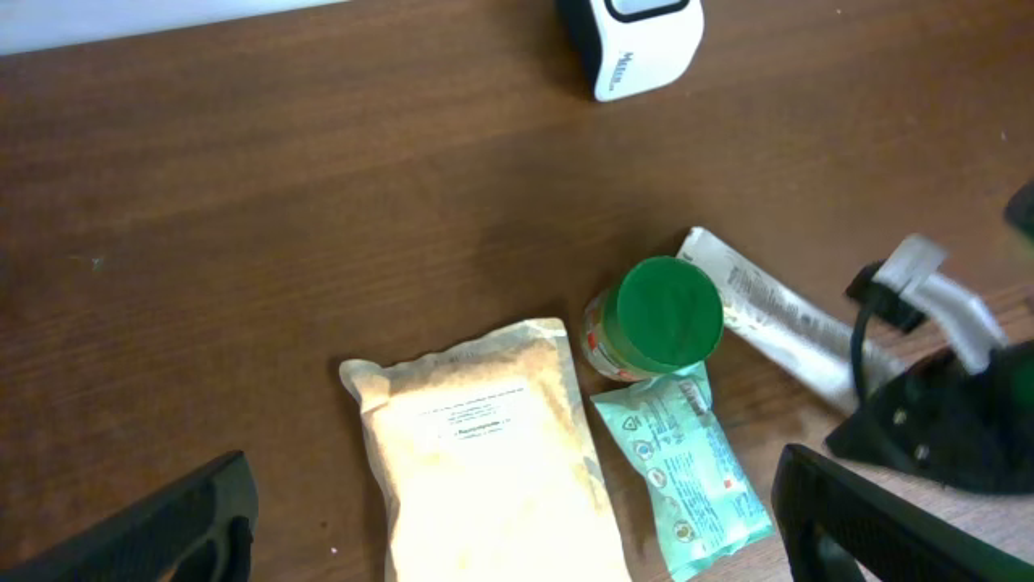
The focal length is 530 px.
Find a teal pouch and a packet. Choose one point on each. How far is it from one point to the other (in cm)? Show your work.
Teal pouch: pixel (713, 519), depth ≈ 32.1 cm
Packet: pixel (479, 442), depth ≈ 32.4 cm
Difference across the image ≈ 15.2 cm
Depth difference = 32.4 - 32.1 = 0.3 cm
Distance = sqrt(difference across the image^2 + depth difference^2) = sqrt(15.2^2 + 0.3^2) = 15.2 cm
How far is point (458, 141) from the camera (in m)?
0.402
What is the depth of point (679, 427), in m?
0.332
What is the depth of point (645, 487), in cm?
35.4
